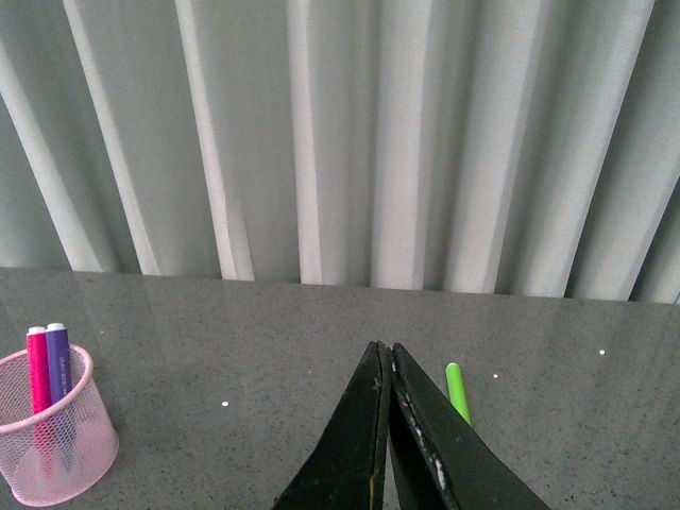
Q: Need depth of pixel (x=252, y=422) from the camera. Use cm.
A: 41.6
Q: What's the distance from my viewpoint to pixel (x=542, y=357)? Use cm.
A: 49.8
Q: What depth would a depth sensor at the camera report for pixel (x=259, y=286)? Use cm.
A: 63.7
Q: Does pixel (x=242, y=372) appear closer to the camera than pixel (x=146, y=490) in this picture? Return a boolean.
A: false
Q: Is pixel (x=529, y=349) out past 23 cm from the camera? Return a boolean.
A: true
Q: Estimate, in the real 3D scene, the distance from pixel (x=146, y=490) to pixel (x=380, y=157). Use cm.
A: 43.9
Q: Now find how far pixel (x=242, y=372) is from pixel (x=252, y=422). Use cm.
A: 7.5
